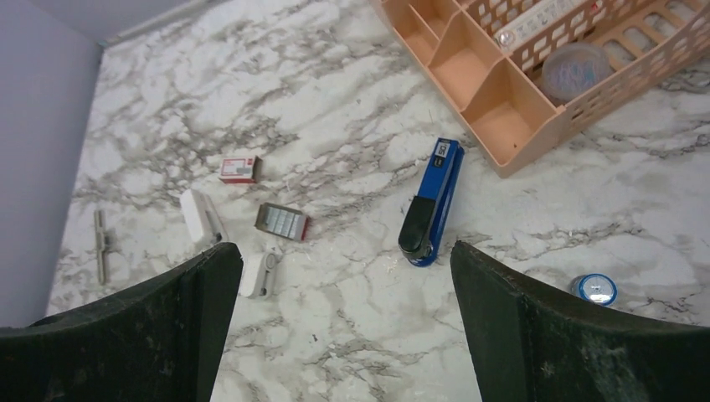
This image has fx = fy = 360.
In the approach direction, what's the distance between the fingertips and the white stapler seen at x=205, y=229? Roughly is fine. Don't use digits. Twenty-two centimetres
Does reaching the white stapler seen at x=205, y=229 mean moving the hand left or right? Left
